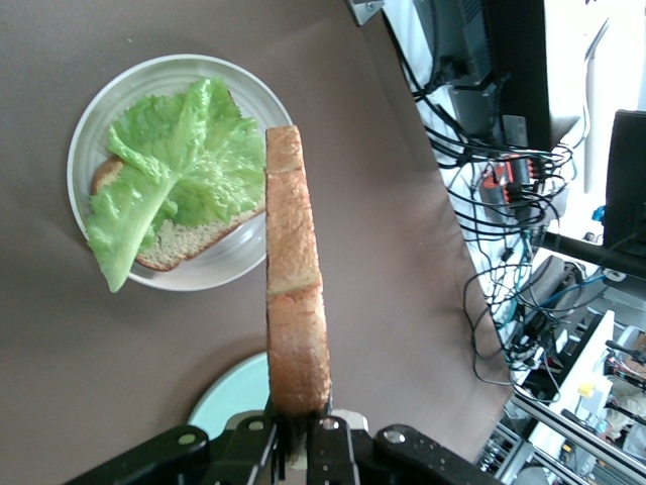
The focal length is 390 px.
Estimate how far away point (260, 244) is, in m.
0.40
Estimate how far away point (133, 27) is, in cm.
28.7
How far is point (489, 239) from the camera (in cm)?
68.9
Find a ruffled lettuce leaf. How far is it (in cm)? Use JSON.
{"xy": [192, 172], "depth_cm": 30.1}
